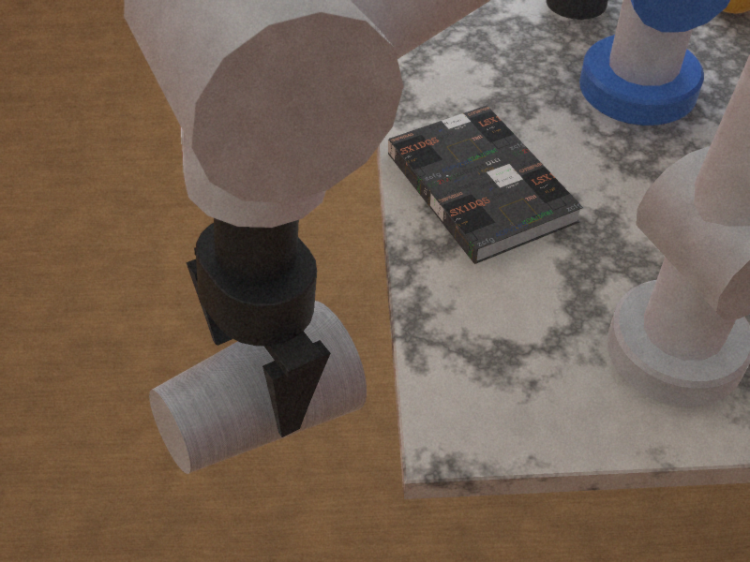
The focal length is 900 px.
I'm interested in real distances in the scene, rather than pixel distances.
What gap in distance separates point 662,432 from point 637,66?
0.418 m

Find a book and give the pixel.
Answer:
[483,183]

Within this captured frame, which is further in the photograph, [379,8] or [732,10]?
[732,10]

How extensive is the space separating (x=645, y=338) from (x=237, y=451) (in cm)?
38.2

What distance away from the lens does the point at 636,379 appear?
74.5 centimetres

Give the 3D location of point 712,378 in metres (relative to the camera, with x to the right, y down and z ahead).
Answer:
(0.269, 0.078, 0.721)

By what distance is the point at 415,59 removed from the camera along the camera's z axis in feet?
3.469

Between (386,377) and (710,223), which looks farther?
(386,377)

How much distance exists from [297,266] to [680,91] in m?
0.648

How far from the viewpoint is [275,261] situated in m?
0.441

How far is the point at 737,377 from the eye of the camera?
0.728m

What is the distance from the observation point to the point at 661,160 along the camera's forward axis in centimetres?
94.2

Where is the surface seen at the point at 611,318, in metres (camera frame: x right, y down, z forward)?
(0.211, 0.034, 0.806)

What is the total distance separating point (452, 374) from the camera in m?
0.767

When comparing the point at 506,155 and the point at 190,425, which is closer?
the point at 190,425

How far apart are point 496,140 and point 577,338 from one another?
24.6 centimetres

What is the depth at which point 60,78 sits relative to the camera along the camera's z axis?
2.188 m

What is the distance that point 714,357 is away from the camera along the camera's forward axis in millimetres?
735
